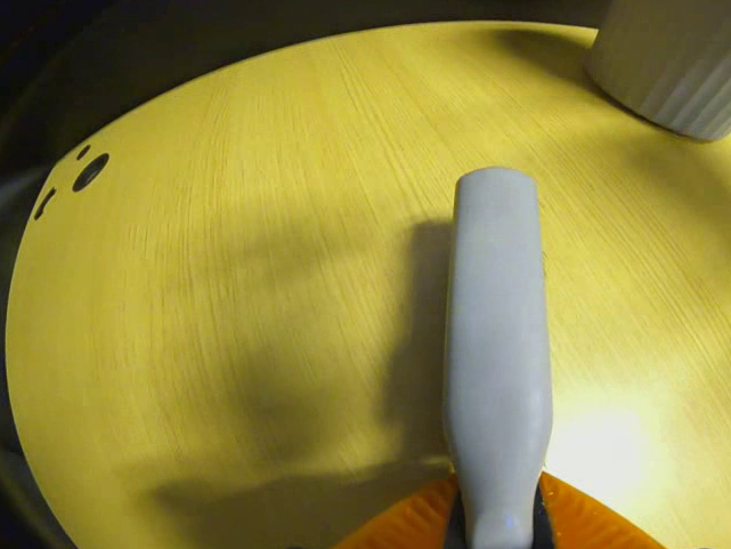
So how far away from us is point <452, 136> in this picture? That's 21.9 centimetres.
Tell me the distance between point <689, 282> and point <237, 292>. Approximately 25.2 centimetres.
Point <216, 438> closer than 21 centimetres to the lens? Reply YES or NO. YES
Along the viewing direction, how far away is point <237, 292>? That's 18.8 centimetres.
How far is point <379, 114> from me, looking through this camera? About 24.1 centimetres.
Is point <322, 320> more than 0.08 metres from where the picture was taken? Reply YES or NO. YES
